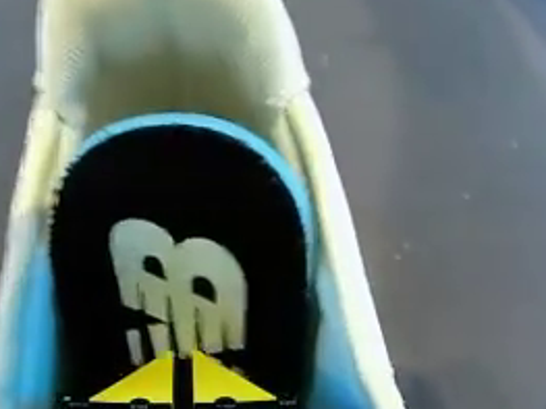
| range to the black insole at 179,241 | 0.09 m |
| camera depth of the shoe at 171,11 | 0.07 m |
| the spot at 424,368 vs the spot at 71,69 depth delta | 0.10 m |
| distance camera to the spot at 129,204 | 0.08 m |
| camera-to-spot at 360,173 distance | 0.19 m |
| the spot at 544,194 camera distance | 0.21 m |
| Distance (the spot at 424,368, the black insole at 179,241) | 0.13 m |
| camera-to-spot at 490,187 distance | 0.21 m |
